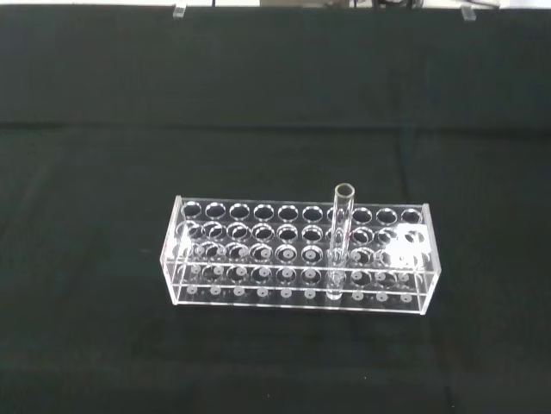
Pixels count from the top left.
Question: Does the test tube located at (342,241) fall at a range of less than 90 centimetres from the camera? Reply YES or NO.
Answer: YES.

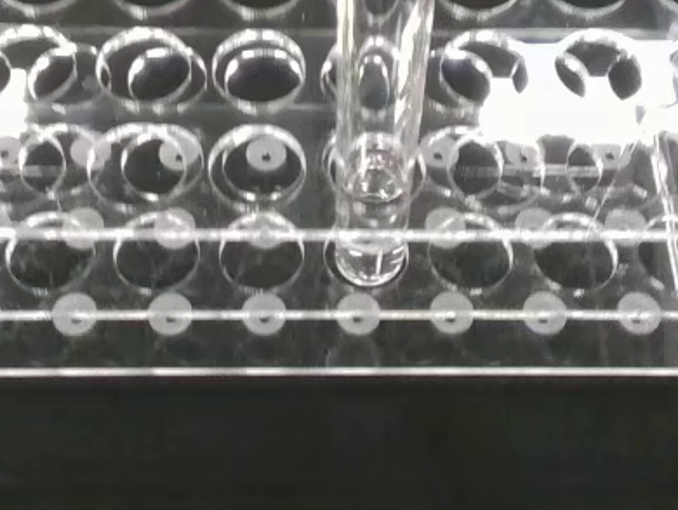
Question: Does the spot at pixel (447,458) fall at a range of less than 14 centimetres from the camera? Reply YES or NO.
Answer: NO.

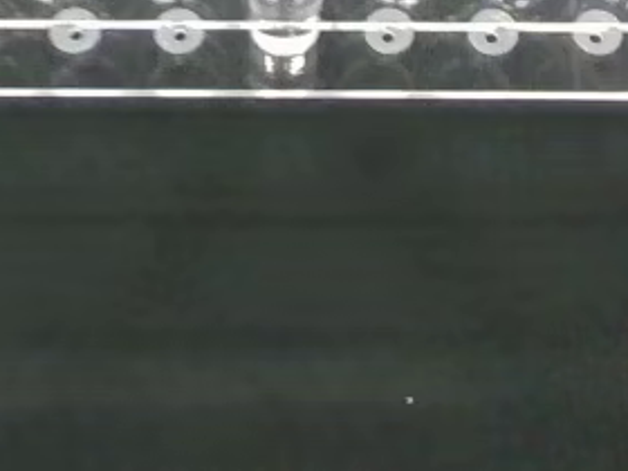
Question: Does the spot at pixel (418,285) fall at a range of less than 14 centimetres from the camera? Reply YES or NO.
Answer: NO.

